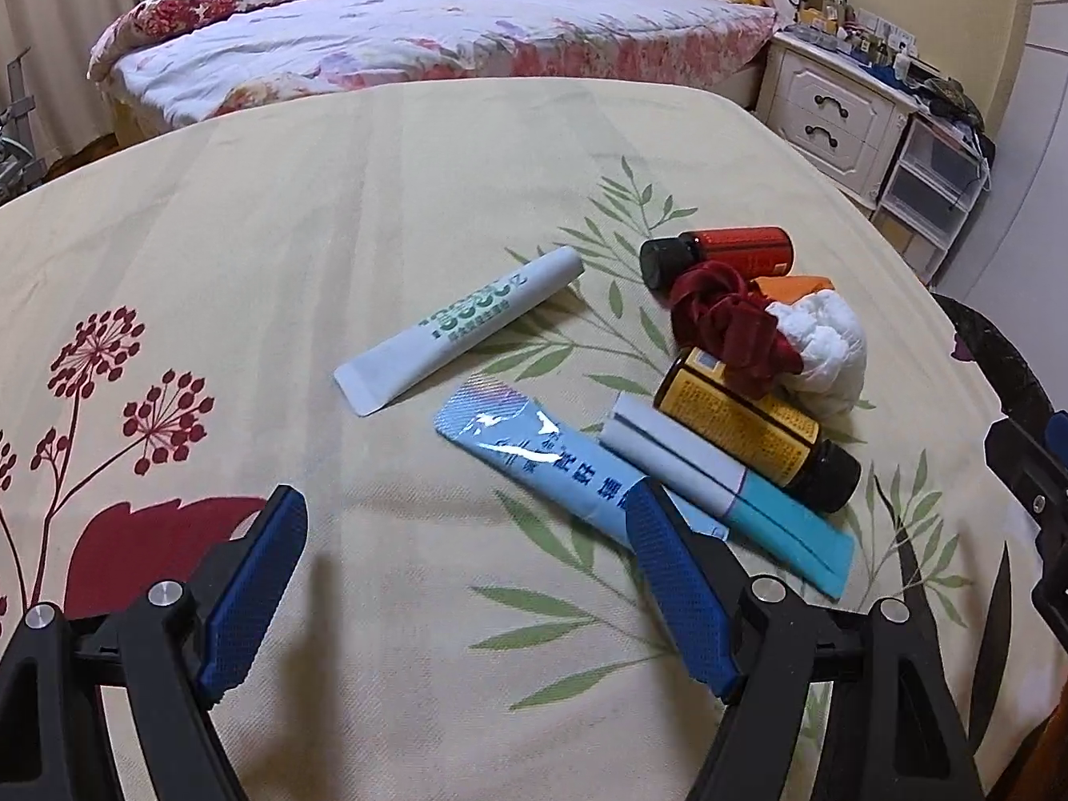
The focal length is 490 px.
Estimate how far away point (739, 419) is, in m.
0.125
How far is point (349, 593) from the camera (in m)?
0.117
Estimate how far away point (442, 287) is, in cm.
18.9
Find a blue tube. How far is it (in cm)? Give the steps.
Position in the image: (491, 420)
Edge pixels: (529, 487), (567, 427)
Size in pixels = sqrt((567 - 529)**2 + (487 - 427)**2) = 71 px
Physical size ~ 2.0 cm
Depth = focal length * physical size / size in pixels = 490 * 2.0 / 71 = 13.8 cm
